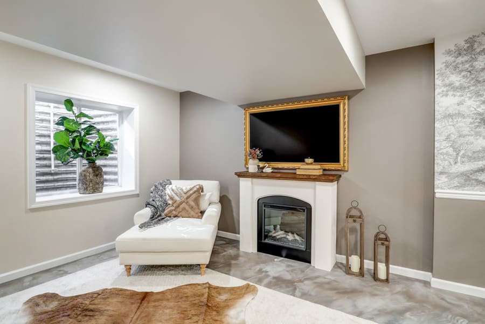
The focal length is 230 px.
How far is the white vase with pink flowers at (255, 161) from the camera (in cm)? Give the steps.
Opposite edges: (255, 148), (255, 172)
True span ~ 34.6 cm
Span in pixels = 172 - 148 = 24 px
Distance from the camera = focal length * true span / span in pixels = 230 * 34.6 / 24 = 331.6 cm
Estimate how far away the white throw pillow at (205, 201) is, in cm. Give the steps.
Opposite edges: (206, 192), (203, 212)
True span ~ 28.8 cm
Span in pixels = sqrt((206 - 203)**2 + (212 - 192)**2) = 20 px
Distance from the camera = focal length * true span / span in pixels = 230 * 28.8 / 20 = 331.2 cm
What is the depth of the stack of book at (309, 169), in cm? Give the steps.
Opposite edges: (296, 169), (323, 169)
True span ~ 33.7 cm
Span in pixels = 323 - 296 = 27 px
Distance from the camera = focal length * true span / span in pixels = 230 * 33.7 / 27 = 287.1 cm
